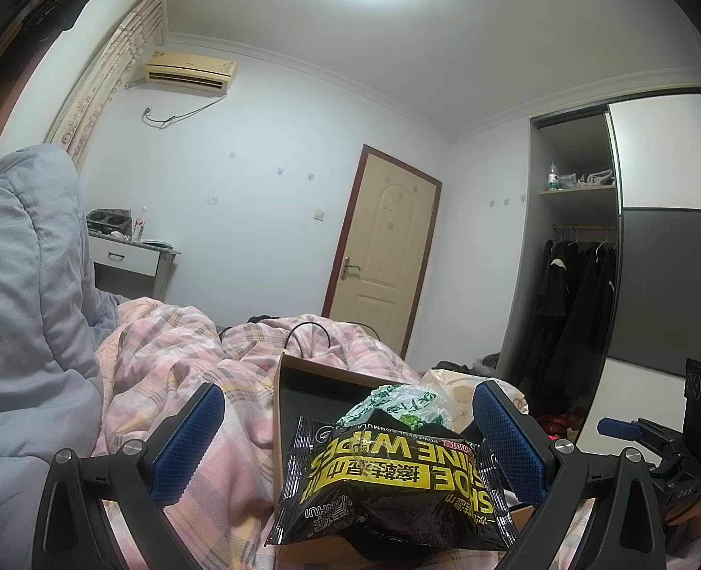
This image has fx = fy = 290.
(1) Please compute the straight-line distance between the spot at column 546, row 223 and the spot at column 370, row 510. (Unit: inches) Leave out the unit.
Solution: 65.8
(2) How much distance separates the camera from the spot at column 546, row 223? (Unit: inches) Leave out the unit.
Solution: 51.6
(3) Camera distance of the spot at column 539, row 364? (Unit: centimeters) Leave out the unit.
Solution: 114.6
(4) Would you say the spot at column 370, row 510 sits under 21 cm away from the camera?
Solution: Yes.
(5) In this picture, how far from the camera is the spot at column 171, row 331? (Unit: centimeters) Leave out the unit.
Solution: 42.5
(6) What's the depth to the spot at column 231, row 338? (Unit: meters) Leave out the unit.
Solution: 0.518
